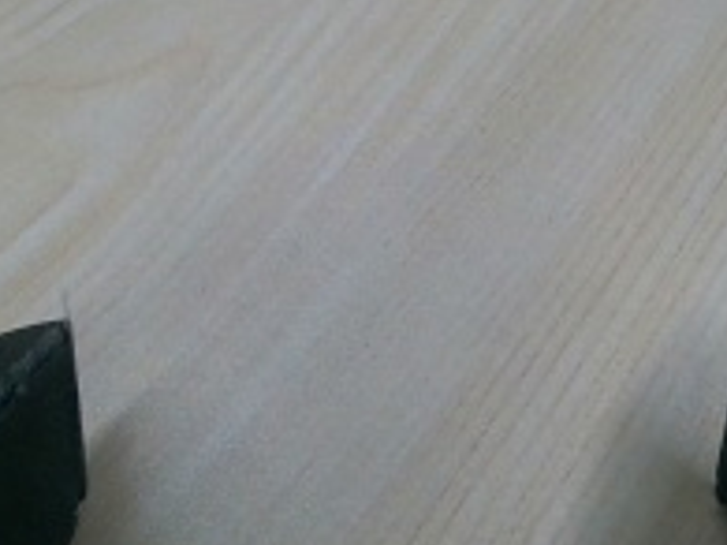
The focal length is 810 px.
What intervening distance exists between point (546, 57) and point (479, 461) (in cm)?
7.3

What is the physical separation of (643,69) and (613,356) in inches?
2.17

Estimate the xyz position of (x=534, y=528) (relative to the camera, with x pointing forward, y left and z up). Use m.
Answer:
(0.098, -0.021, -0.031)

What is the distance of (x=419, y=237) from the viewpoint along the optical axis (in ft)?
0.393

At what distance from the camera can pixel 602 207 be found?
0.407 ft

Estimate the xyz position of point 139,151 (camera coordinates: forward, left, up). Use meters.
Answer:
(0.126, 0.035, 0.019)

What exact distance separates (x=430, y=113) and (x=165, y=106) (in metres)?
0.043

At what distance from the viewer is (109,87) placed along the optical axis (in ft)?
0.437

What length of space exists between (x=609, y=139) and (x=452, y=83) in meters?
0.027

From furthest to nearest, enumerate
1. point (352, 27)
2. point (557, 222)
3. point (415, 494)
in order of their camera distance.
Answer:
point (352, 27) → point (557, 222) → point (415, 494)

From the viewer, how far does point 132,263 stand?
4.56 inches

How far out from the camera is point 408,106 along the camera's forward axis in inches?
5.24

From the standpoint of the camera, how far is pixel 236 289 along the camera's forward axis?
11.4 cm

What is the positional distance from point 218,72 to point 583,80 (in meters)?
0.061

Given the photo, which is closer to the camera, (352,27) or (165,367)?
(165,367)

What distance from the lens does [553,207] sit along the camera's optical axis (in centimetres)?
12.4

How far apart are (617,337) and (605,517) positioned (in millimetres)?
25

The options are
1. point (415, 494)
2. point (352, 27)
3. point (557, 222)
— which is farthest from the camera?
point (352, 27)

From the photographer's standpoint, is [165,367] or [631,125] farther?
[631,125]

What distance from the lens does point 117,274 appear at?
0.115 meters

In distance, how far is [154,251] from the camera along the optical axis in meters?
0.117

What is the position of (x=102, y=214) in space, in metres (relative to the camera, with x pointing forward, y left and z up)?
(0.120, 0.039, 0.009)
